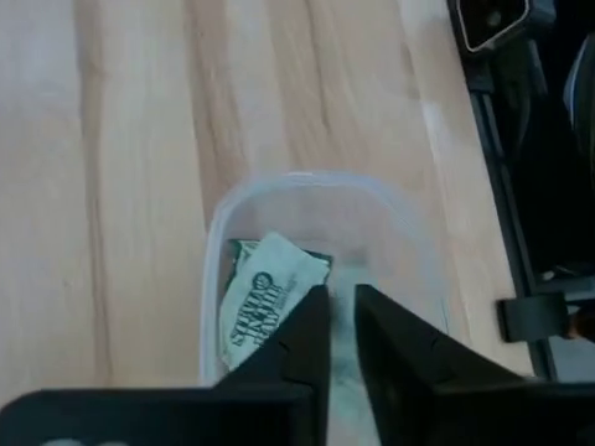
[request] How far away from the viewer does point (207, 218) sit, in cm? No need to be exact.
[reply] 18
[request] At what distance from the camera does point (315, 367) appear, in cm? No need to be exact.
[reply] 6
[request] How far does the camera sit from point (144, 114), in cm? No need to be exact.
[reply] 18
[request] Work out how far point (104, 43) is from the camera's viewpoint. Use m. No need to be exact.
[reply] 0.18
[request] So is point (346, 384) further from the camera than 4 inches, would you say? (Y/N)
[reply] Y.
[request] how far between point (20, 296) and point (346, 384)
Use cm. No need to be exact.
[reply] 14
